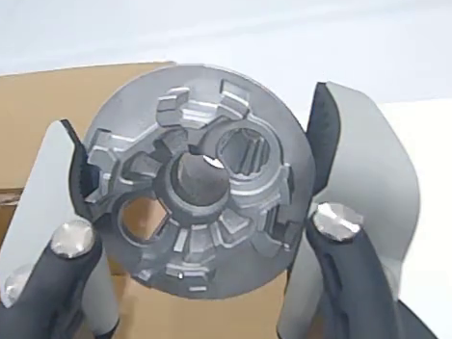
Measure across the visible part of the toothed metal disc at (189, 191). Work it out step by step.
True span ≈ 5.6 cm
Edge pixels: (161, 291), (225, 70)
Span in the image = √((225 - 161)² + (291 - 70)²) = 230 px
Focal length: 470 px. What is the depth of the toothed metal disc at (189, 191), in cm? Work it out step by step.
Distance = focal length · true span / span in the image = 470 · 5.6 / 230 = 11.4 cm
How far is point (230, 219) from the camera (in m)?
0.112
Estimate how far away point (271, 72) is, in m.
1.501
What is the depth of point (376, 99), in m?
1.331
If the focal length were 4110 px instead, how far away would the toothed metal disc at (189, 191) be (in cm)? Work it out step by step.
Distance = focal length · true span / span in the image = 4110 · 5.6 / 230 = 100.1 cm
